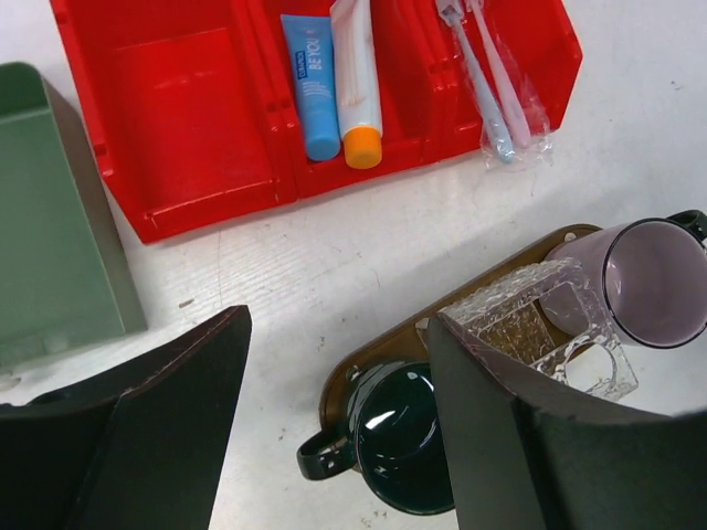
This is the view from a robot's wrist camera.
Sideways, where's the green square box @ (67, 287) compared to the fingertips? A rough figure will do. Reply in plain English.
For the fingers to line up with the green square box @ (67, 287), the hand should shift 21 cm left.

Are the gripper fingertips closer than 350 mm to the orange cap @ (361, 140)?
Yes

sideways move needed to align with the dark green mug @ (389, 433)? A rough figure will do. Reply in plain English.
The side-to-side move that centers the gripper on the dark green mug @ (389, 433) is 3 cm right.

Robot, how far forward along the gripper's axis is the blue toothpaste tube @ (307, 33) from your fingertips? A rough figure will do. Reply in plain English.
The approach depth from the fingertips to the blue toothpaste tube @ (307, 33) is about 29 cm.

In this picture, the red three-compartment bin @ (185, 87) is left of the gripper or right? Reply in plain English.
From the hand's current position, the red three-compartment bin @ (185, 87) is to the left.

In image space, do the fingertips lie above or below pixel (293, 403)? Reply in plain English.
The fingertips appear above pixel (293, 403) in the shot.

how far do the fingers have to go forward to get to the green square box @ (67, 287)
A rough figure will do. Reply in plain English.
Measured along the approach axis, the fingertips are short of the green square box @ (67, 287) by 11 cm.

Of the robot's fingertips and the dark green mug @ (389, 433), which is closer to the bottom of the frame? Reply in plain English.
The dark green mug @ (389, 433) is nearer the bottom of the frame than the robot's fingertips.

